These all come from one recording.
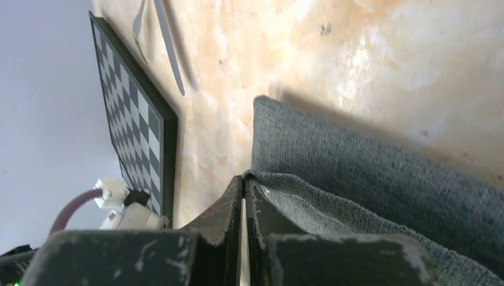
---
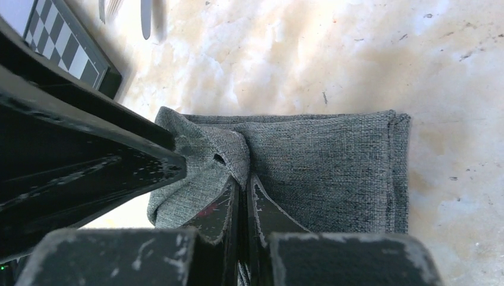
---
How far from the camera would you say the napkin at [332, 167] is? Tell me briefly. Somewhere near 11.6 centimetres.
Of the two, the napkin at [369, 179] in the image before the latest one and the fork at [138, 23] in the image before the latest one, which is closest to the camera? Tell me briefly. The napkin is the nearer one.
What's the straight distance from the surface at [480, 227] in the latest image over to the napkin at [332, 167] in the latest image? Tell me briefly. Somewhere around 5.8 centimetres.
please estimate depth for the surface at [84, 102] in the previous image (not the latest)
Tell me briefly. Estimated at 61.2 centimetres.
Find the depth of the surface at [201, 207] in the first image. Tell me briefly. 33.2 centimetres or so.
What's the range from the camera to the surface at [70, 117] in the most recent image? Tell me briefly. Around 9.1 centimetres.
